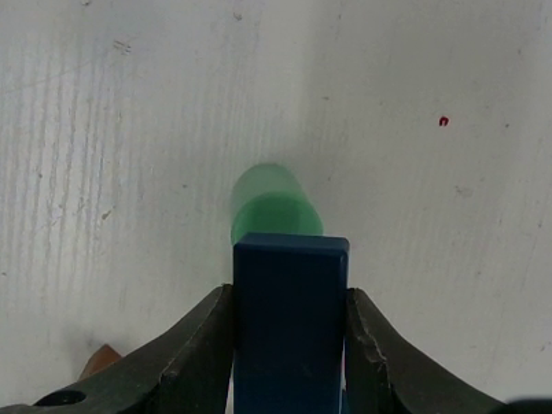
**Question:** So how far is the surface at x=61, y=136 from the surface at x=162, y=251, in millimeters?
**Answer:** 60

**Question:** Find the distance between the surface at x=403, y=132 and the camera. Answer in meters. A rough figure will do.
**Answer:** 0.23

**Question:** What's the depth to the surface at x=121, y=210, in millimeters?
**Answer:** 225

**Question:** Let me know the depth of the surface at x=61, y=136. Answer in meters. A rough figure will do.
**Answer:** 0.22

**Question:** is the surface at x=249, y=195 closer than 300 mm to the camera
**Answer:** yes

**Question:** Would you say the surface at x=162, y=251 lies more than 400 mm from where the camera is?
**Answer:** no

